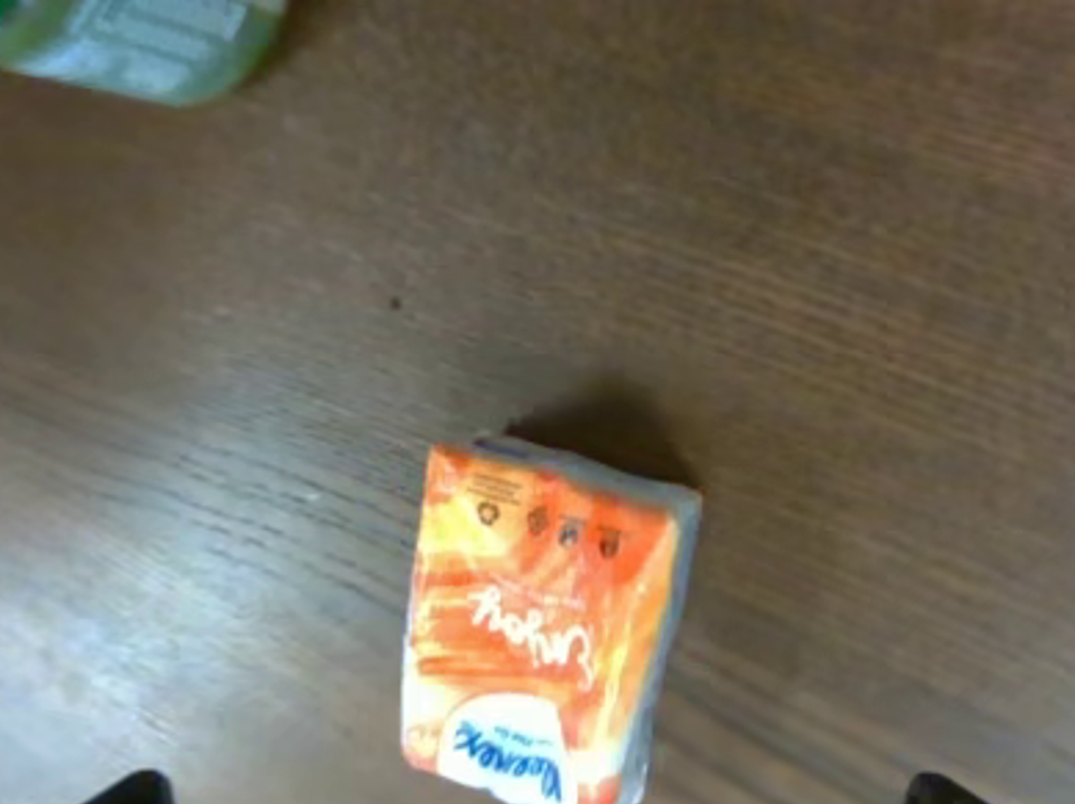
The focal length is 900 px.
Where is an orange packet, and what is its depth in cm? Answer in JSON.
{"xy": [554, 537], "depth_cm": 16.8}
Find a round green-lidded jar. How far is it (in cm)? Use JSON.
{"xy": [156, 51], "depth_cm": 17.8}
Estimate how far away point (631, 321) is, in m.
0.182
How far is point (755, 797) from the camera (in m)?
0.191
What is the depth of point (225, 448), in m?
0.234
